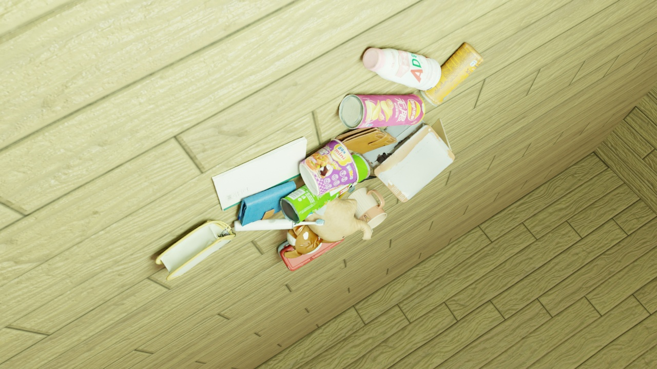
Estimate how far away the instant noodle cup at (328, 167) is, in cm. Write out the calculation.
Edge pixels: (304, 182), (352, 157)
Actual span parallel to the image plane ≈ 12.0 cm
Span in the image = √((352 - 304)² + (182 - 157)²) = 54 px
Focal length ≈ 470 px
Distance = focal length × actual span / span in the image = 470 × 12.0 / 54 = 104.4 cm
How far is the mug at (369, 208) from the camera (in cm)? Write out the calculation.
Edge pixels: (360, 188), (377, 226)
Actual span parallel to the image plane ≈ 12.6 cm
Span in the image = √((377 - 360)² + (226 - 188)²) = 42 px
Distance = focal length × actual span / span in the image = 470 × 12.6 / 42 = 141.0 cm
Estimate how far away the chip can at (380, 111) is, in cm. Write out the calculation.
Edge pixels: (338, 111), (424, 111)
Actual span parallel to the image plane ≈ 18.5 cm
Span in the image = 424 - 338 = 86 px
Distance = focal length × actual span / span in the image = 470 × 18.5 / 86 = 101.1 cm
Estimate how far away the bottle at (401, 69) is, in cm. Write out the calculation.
Edge pixels: (362, 55), (439, 79)
Actual span parallel to the image plane ≈ 15.8 cm
Span in the image = √((439 - 362)² + (79 - 55)²) = 81 px
Distance = focal length × actual span / span in the image = 470 × 15.8 / 81 = 91.7 cm
